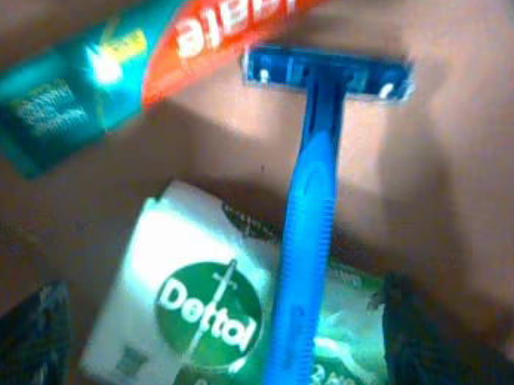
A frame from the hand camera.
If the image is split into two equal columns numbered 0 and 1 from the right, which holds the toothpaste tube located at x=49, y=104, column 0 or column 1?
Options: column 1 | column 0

column 1

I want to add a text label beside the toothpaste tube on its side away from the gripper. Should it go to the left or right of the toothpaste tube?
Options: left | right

left

